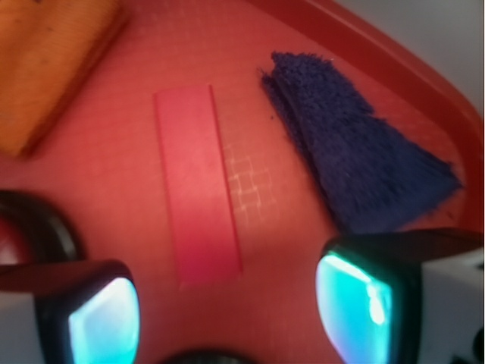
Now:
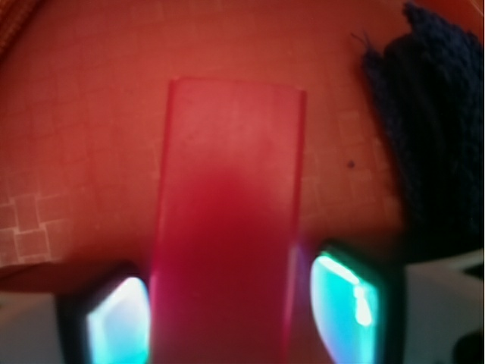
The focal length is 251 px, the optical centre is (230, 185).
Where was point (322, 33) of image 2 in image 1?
[248, 68]
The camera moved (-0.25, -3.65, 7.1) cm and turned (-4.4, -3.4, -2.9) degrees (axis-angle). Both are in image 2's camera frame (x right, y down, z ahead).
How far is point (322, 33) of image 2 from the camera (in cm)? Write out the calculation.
Match in image 1: (248, 68)
Lens distortion: too large to triangulate
Estimated depth ≈ 6.6 cm
